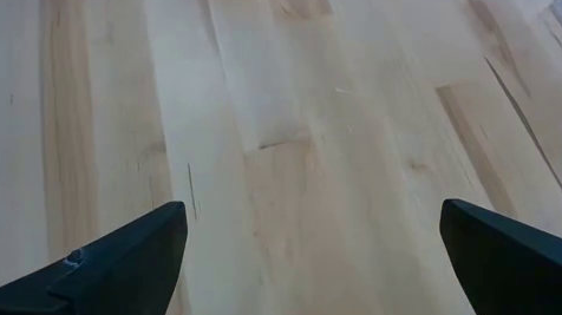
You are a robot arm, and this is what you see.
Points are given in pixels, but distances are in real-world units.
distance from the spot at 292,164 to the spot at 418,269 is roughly 9.1 centimetres
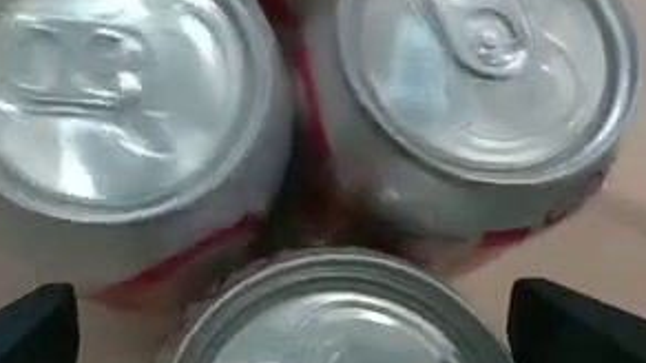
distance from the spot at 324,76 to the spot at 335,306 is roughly 4.0 centimetres
